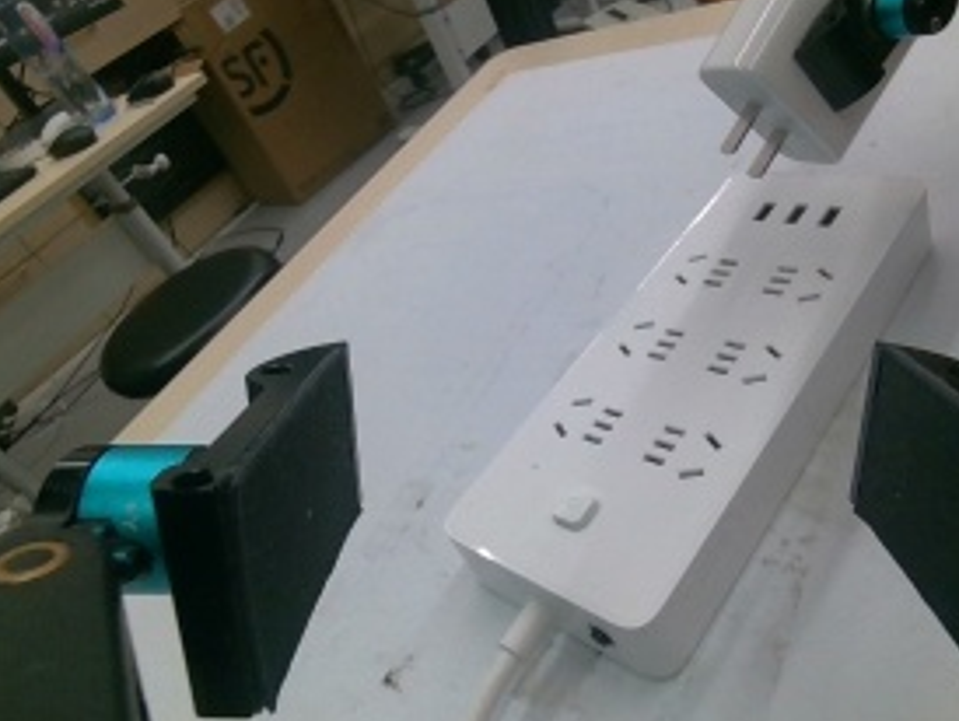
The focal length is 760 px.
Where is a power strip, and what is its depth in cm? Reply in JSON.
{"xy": [607, 523], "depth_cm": 23.0}
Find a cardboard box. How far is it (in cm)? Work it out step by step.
Pixel: (295, 113)
Endpoints: (203, 120), (352, 43)
Size in pixels = √((352 - 203)² + (120 - 43)²) = 168 px
Actual size ≈ 55.1 cm
Depth = focal length × actual size / size in pixels = 760 × 55.1 / 168 = 249.3 cm
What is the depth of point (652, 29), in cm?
60.6
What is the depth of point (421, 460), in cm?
32.9
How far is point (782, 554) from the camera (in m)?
0.234
